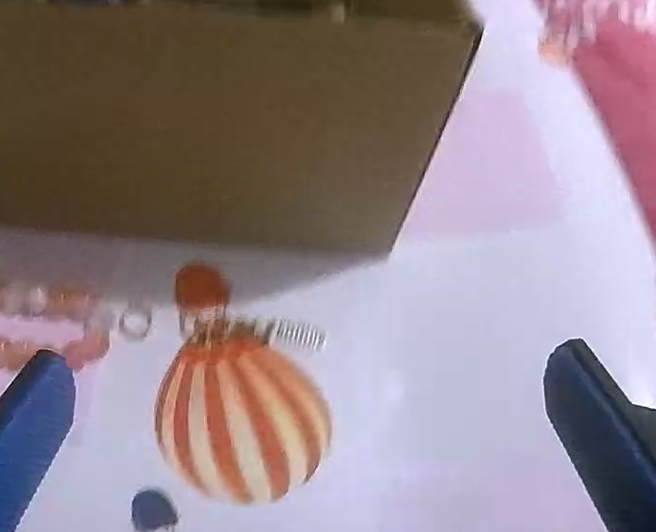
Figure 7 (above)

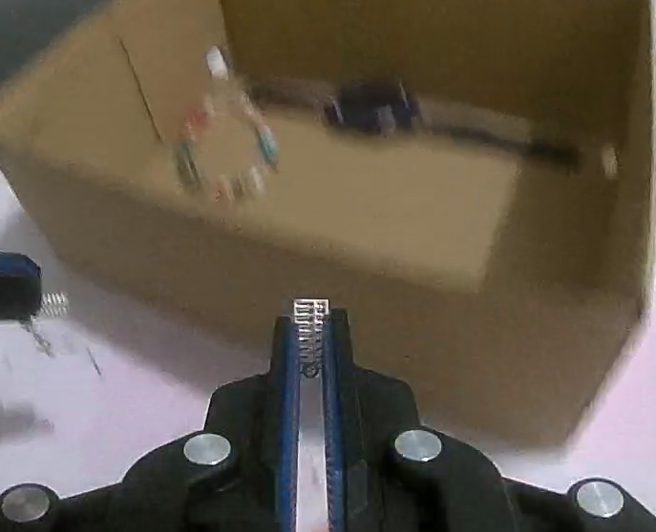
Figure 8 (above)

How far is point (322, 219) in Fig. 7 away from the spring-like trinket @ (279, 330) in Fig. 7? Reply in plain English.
The direct distance between point (322, 219) in Fig. 7 and the spring-like trinket @ (279, 330) in Fig. 7 works out to 4.7 cm.
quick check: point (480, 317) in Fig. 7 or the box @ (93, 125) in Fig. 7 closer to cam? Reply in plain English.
When point (480, 317) in Fig. 7 and the box @ (93, 125) in Fig. 7 are compared by distance to the camera, the closer is the box @ (93, 125) in Fig. 7.
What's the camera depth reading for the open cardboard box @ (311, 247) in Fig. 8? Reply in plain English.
The open cardboard box @ (311, 247) in Fig. 8 lies at roughly 17.9 cm from the camera.
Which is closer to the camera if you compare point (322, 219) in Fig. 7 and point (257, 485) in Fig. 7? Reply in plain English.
Of the two, point (322, 219) in Fig. 7 and point (257, 485) in Fig. 7, the one nearest the camera is point (257, 485) in Fig. 7.
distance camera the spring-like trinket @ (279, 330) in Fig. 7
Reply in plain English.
Looking through the camera, the spring-like trinket @ (279, 330) in Fig. 7 is about 22.3 cm away.
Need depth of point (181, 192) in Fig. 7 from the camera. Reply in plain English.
In camera coordinates, point (181, 192) in Fig. 7 has a depth of 21.6 cm.
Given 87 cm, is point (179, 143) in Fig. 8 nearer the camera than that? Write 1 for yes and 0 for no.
1
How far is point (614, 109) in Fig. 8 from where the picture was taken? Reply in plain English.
The estimated depth of point (614, 109) in Fig. 8 from the camera is 31.7 cm.
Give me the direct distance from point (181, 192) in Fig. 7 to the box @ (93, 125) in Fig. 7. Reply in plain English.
The 3D distance between point (181, 192) in Fig. 7 and the box @ (93, 125) in Fig. 7 comes to 4.4 cm.
